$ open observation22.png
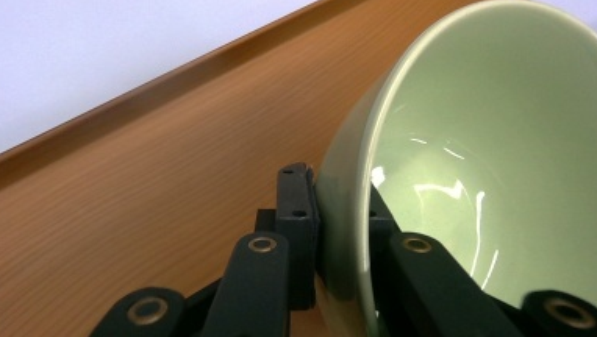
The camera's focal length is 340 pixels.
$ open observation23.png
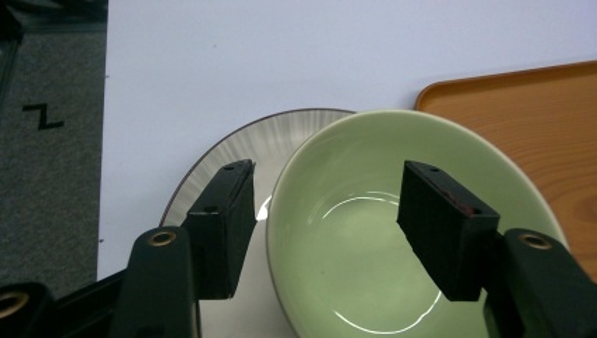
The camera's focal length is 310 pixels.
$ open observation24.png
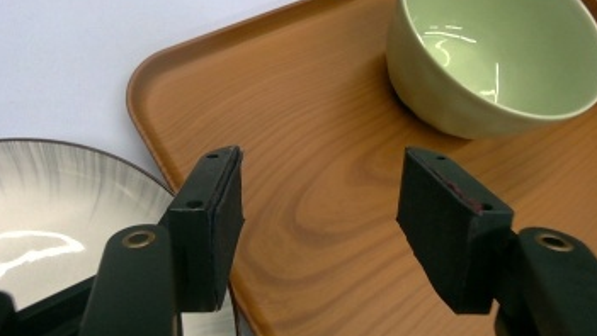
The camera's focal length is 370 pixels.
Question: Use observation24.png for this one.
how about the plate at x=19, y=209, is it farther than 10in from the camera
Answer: no

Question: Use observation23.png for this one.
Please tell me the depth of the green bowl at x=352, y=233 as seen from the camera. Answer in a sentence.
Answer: I'd estimate 7.0in.

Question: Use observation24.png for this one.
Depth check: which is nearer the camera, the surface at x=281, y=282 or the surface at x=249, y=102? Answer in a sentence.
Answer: The surface at x=281, y=282 is the nearer one.

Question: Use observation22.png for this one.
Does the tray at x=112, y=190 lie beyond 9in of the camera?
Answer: no

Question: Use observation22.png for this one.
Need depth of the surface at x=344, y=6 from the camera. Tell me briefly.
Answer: About 7.7in.

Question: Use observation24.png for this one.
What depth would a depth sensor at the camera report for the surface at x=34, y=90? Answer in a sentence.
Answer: I'd estimate 7.6in.

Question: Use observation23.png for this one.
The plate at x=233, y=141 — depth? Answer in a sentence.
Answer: I'd say 7.1in.

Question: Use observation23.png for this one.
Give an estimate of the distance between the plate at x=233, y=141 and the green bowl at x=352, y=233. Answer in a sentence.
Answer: It's about 3.5in.

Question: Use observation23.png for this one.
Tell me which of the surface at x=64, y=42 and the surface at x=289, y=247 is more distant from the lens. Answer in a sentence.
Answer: The surface at x=64, y=42, it's more distant.

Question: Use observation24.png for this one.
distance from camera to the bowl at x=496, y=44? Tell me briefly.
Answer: Looks like 10.1in.

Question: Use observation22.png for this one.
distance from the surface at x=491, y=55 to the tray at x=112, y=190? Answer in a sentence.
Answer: The distance is about 5.6in.

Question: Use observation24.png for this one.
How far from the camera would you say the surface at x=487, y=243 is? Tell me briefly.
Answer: Looks like 2.9in.

